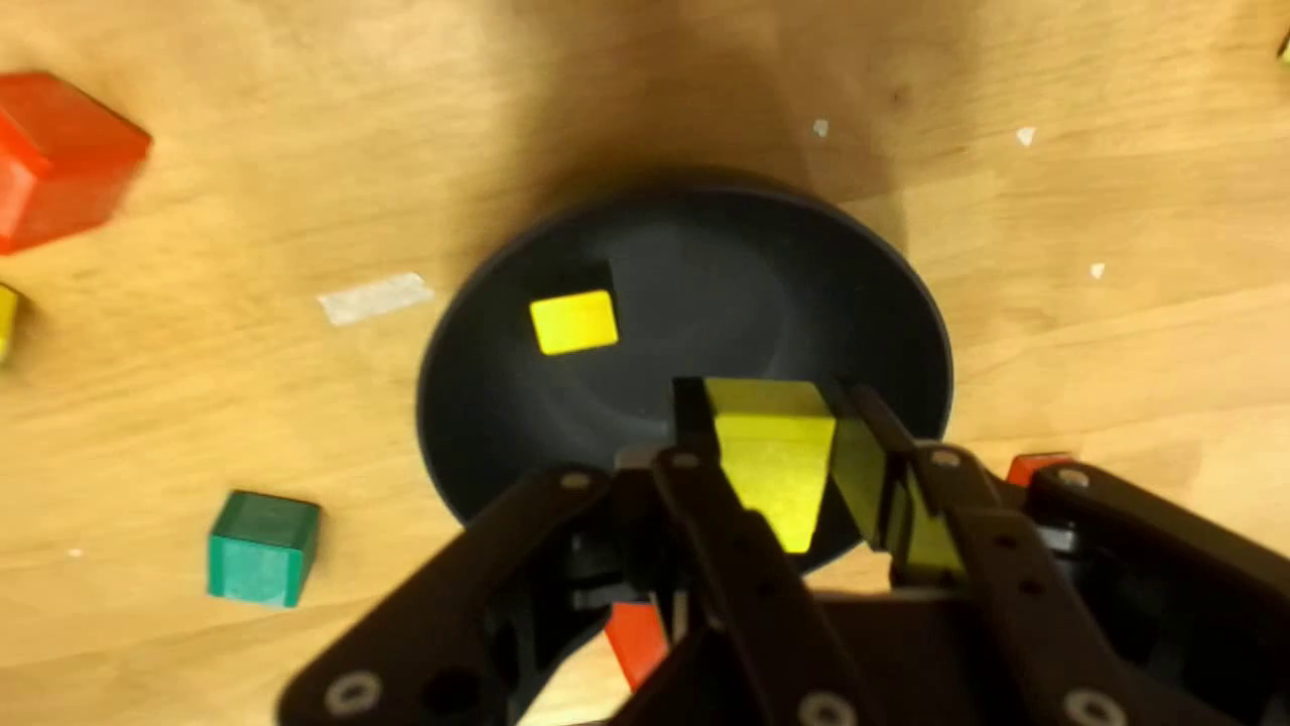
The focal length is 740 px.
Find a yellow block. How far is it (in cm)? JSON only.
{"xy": [575, 326], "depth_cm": 25.9}
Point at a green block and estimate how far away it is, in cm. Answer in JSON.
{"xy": [266, 525], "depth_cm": 31.7}
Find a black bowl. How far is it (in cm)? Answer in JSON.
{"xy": [763, 290], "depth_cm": 28.0}
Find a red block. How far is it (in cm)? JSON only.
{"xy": [74, 149], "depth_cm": 21.2}
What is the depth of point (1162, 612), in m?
0.107
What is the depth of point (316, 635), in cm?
39.0
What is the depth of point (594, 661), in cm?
42.0
